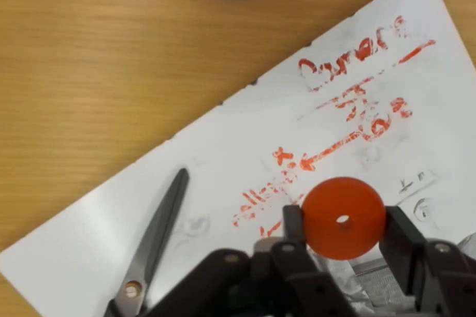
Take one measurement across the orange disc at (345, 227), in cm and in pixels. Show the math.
Real size ≈ 3.6 cm
Edges: (339, 177), (349, 259)
Size in the image = √((349 - 339)² + (259 - 177)²) = 83 px
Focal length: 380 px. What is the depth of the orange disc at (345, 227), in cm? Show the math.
Distance from the camera = focal length · real size / size in the image = 380 · 3.6 / 83 = 16.5 cm
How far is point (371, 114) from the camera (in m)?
0.211
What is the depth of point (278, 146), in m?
0.215
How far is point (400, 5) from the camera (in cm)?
19.6
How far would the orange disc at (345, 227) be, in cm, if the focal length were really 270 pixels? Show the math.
Distance from the camera = focal length · real size / size in the image = 270 · 3.6 / 83 = 11.7 cm
